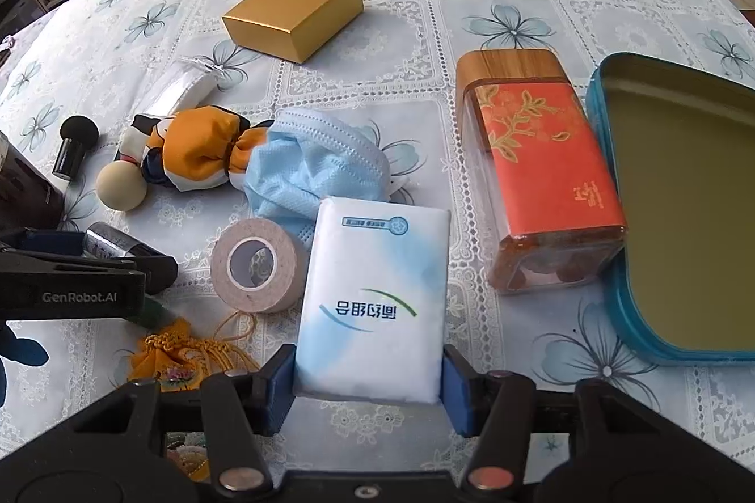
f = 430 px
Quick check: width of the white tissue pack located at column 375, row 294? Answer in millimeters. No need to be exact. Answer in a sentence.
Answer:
Edge to edge, the white tissue pack located at column 375, row 294 spans 45 mm.
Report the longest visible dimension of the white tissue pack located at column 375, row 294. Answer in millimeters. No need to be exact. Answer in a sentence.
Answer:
The maximum extent of the white tissue pack located at column 375, row 294 is roughly 66 mm.
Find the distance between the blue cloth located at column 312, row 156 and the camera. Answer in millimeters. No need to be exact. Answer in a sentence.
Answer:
Measured from the camera, the blue cloth located at column 312, row 156 is 225 mm away.
